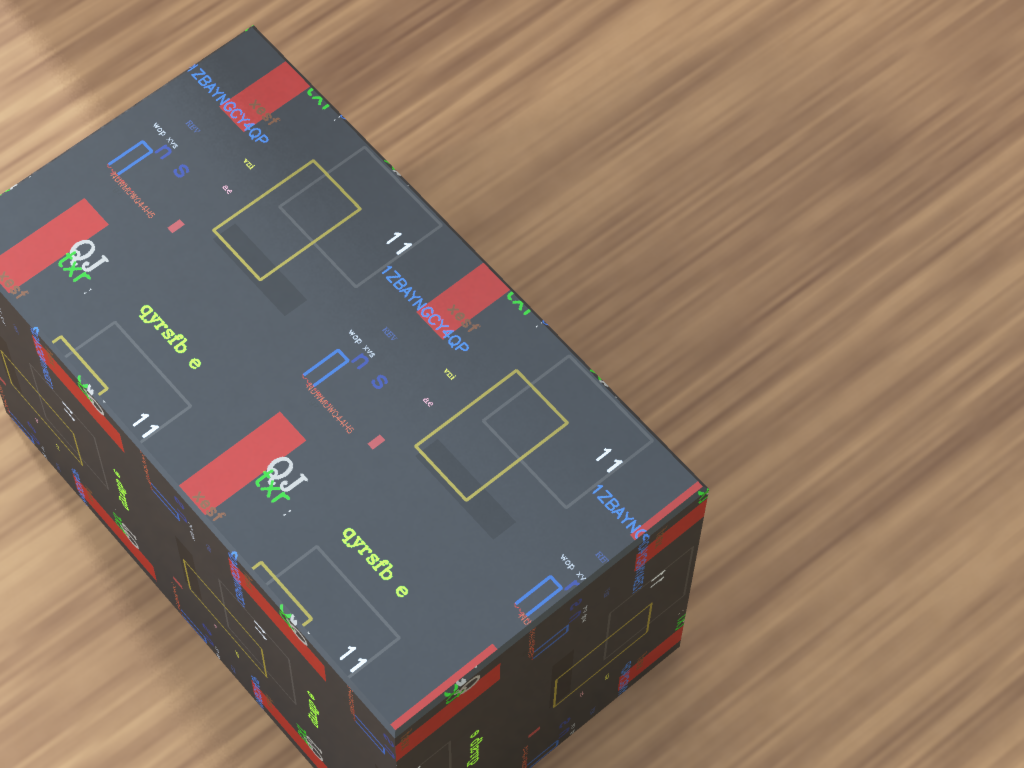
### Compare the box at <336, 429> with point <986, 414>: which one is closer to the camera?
box at <336, 429>

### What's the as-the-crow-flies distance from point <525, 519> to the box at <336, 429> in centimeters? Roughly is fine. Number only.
4

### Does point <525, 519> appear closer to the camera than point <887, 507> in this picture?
Yes

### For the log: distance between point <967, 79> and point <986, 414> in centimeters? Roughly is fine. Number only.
8

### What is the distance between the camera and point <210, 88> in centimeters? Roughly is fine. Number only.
48

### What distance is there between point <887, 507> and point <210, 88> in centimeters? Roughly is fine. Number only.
15

